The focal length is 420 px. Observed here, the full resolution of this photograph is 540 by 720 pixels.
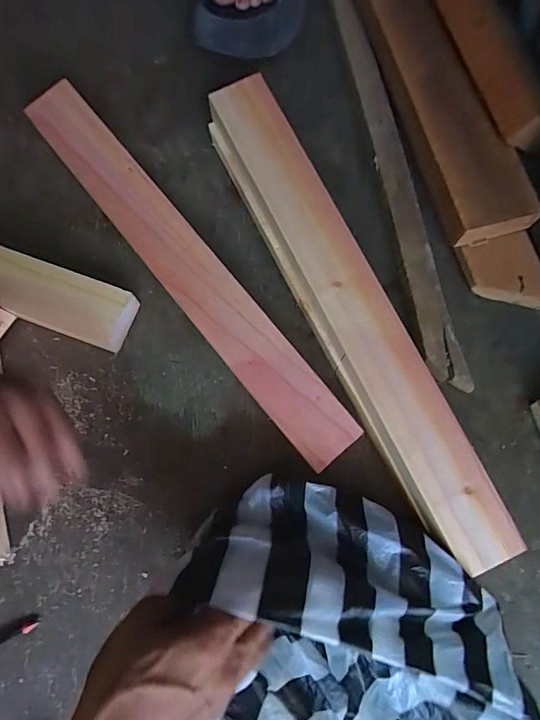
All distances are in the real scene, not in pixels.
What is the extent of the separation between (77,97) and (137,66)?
0.096 m

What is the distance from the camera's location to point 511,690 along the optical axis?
27.9 cm

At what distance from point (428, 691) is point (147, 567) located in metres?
0.247

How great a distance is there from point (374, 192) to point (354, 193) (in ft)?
0.072

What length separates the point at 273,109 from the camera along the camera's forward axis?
0.384 metres

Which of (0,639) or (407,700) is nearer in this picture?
(407,700)

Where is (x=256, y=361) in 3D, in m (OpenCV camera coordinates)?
(-0.012, 0.002, 0.392)

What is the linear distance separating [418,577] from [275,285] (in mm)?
296

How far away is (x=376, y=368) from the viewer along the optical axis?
35.4cm

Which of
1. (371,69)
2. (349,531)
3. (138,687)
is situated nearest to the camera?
(138,687)

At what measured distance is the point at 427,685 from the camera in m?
0.266

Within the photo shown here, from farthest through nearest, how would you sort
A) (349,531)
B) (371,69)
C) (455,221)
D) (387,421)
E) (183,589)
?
(371,69), (455,221), (387,421), (349,531), (183,589)

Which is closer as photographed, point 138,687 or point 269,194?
point 138,687

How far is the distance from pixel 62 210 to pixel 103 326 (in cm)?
16.4

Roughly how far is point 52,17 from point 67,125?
0.184 meters

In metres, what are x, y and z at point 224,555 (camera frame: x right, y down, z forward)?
(-0.032, 0.141, 0.293)

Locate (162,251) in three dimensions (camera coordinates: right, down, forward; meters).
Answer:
(-0.106, -0.107, 0.423)

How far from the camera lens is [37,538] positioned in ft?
1.254

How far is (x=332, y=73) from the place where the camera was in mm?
516

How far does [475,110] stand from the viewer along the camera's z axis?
42.6cm

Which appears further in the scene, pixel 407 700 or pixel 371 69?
pixel 371 69

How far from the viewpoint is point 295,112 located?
1.667ft

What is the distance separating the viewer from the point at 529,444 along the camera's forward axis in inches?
15.47
